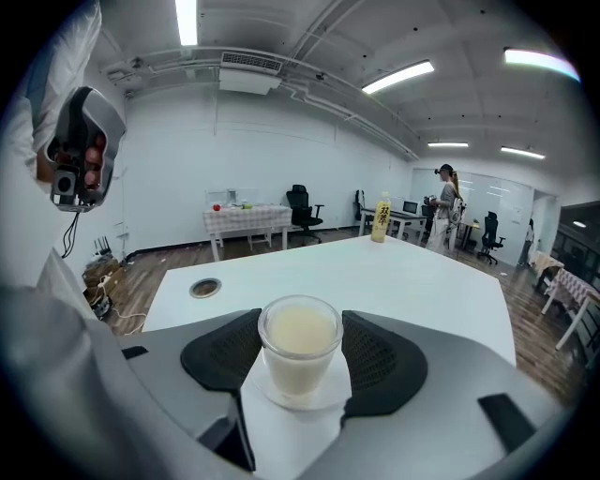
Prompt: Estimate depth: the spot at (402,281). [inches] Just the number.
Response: 12

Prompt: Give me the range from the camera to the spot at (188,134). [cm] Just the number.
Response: 166

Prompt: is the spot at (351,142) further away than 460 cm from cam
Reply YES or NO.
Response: NO.

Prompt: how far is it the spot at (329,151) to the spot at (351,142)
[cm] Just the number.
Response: 77

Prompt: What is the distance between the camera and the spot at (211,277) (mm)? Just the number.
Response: 276

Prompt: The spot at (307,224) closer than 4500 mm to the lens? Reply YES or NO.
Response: YES.

